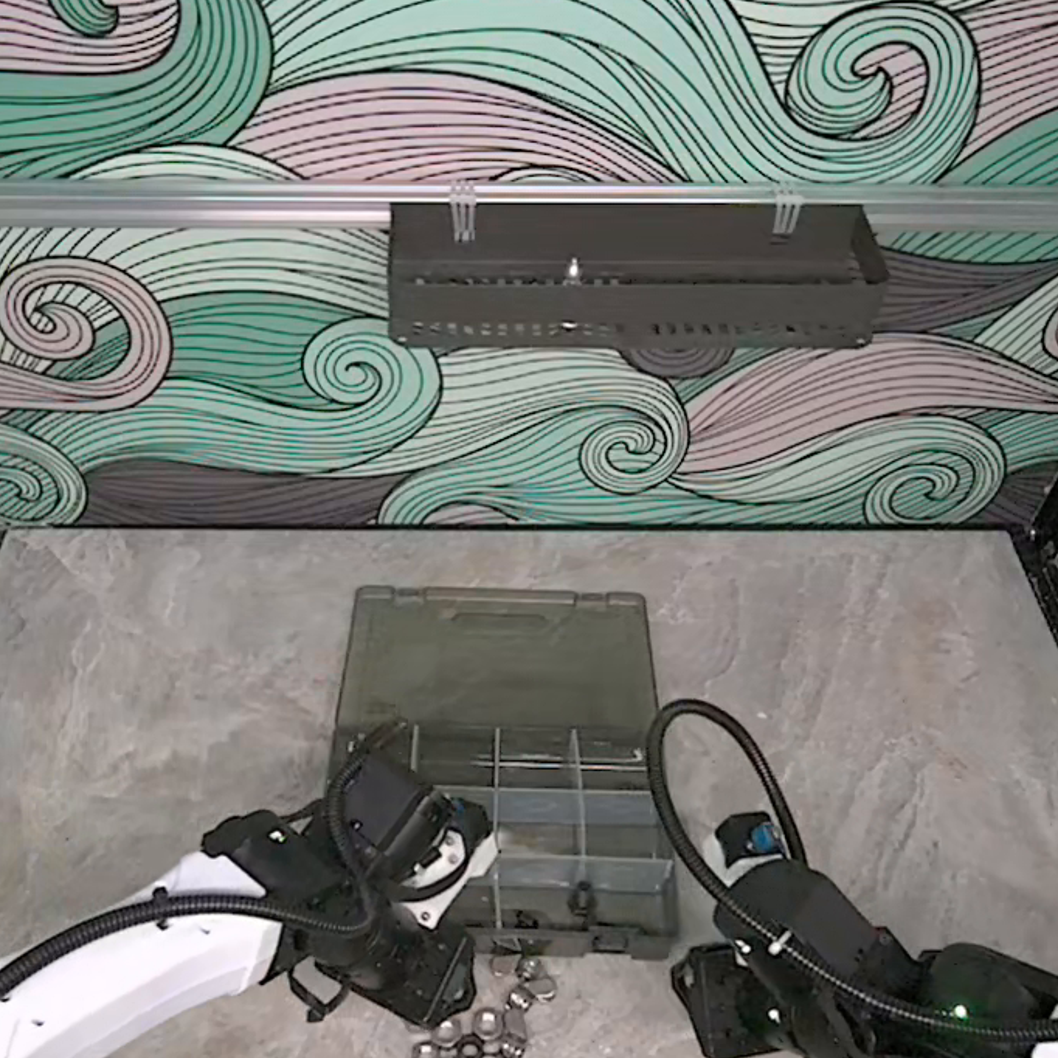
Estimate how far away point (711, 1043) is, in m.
0.696
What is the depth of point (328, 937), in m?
0.608
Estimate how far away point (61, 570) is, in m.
1.204
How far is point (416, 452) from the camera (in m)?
1.187
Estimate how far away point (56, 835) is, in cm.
99.6
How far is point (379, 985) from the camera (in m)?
0.724
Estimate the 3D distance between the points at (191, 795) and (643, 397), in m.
0.596
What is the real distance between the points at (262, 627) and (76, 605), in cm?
20.1
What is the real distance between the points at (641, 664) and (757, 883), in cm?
48.2
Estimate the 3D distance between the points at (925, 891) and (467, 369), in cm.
63.9
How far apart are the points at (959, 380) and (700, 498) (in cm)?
28.5
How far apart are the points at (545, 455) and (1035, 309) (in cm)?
49.1
